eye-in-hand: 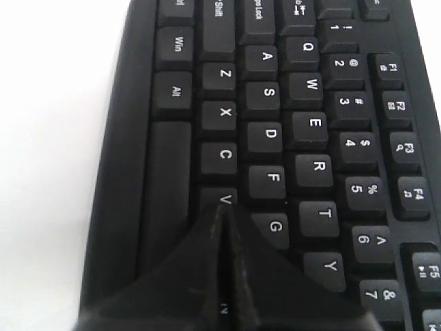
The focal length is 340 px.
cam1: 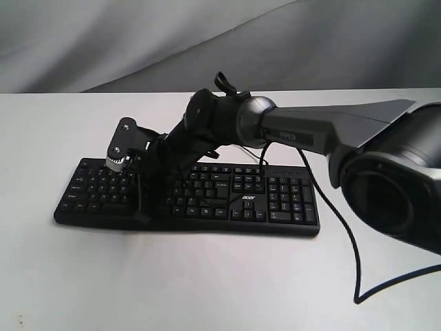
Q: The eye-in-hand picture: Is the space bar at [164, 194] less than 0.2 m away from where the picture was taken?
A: Yes.
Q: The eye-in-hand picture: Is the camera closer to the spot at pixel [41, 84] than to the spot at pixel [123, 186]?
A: No.
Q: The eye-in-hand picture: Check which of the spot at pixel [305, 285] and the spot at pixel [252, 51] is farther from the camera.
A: spot at pixel [252, 51]
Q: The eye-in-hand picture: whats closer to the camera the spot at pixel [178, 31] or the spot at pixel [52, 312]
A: spot at pixel [52, 312]
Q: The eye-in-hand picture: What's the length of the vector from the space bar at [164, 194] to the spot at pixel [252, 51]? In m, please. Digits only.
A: 0.074
